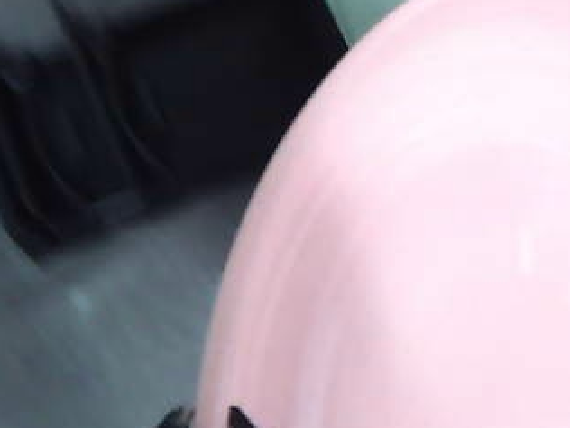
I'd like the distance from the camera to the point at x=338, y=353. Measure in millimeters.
136

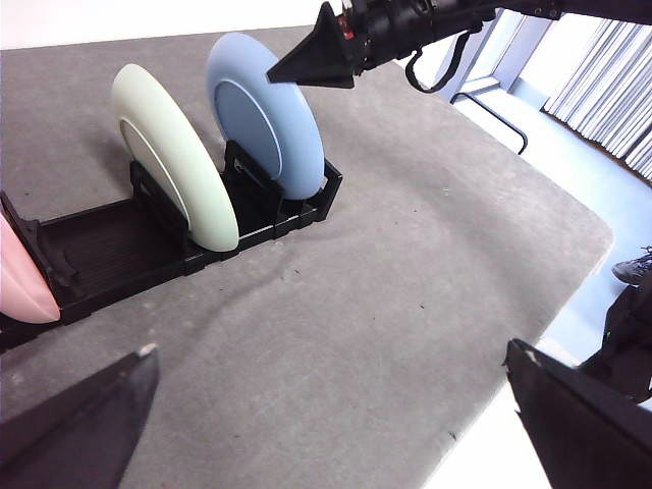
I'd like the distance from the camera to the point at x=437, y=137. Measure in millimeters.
904

